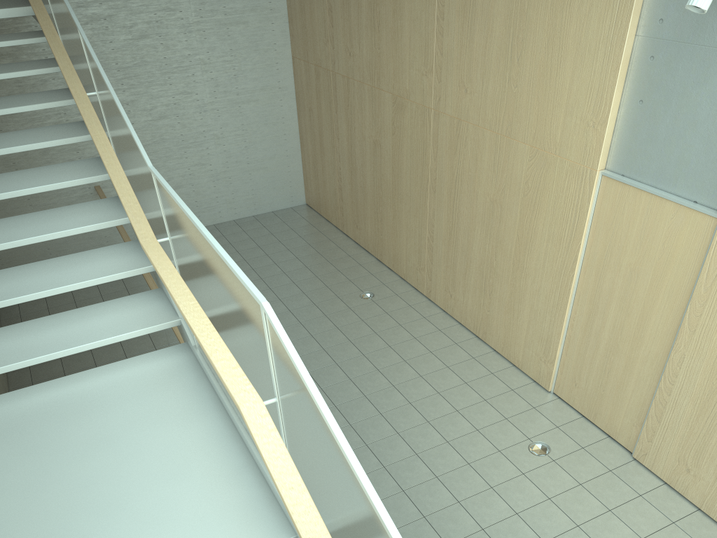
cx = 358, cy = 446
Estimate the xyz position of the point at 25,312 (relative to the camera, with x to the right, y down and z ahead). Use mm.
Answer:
(-4117, -1670, 7356)

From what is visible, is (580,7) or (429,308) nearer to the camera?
(580,7)

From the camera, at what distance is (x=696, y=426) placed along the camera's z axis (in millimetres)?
4363

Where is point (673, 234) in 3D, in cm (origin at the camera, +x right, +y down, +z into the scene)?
(214, -144, 404)

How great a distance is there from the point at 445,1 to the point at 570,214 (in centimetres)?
229

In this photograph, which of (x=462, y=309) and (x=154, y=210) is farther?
(x=462, y=309)

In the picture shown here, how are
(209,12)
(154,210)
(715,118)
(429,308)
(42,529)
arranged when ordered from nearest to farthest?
(42,529)
(154,210)
(715,118)
(429,308)
(209,12)

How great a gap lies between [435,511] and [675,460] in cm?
191

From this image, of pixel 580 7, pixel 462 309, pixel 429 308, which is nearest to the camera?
pixel 580 7

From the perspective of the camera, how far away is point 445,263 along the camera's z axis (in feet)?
21.7

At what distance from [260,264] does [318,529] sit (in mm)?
7038

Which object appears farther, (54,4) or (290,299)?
(290,299)

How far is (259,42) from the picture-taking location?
805 cm

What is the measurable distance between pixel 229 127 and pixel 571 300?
600cm

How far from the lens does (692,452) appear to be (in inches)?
176

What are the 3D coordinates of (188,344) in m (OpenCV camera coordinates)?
(-1.06, -0.64, 3.70)

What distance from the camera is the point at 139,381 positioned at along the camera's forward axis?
11.2 feet

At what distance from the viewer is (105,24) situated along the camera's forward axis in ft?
23.6

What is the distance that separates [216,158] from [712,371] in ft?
24.3

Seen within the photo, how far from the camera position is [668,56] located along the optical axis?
3.71 m

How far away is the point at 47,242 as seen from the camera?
8291 mm

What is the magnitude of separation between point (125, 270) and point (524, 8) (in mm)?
3561

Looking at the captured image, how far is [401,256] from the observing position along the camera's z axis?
7.44 m
